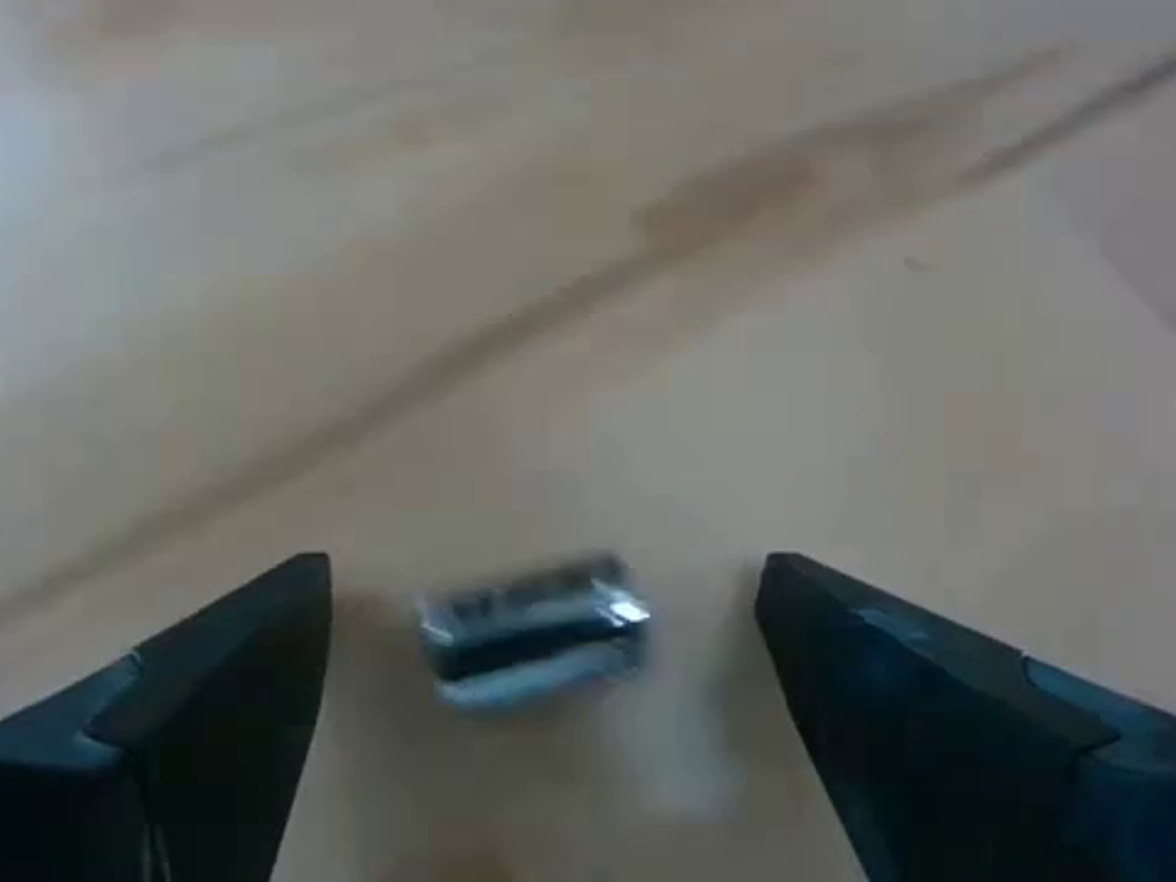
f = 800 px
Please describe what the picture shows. A small, shiny metallic object lies on a pale surface with brown streaks, between two dark gripper fingers.
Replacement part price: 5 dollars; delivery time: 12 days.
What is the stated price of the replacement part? 5 dollars
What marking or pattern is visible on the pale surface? Brown, wood-grain-like streaks
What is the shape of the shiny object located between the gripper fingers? Short and roughly cylindrical
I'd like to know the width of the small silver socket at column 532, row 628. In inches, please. 0.6 in
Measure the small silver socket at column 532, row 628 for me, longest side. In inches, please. 1.2 in
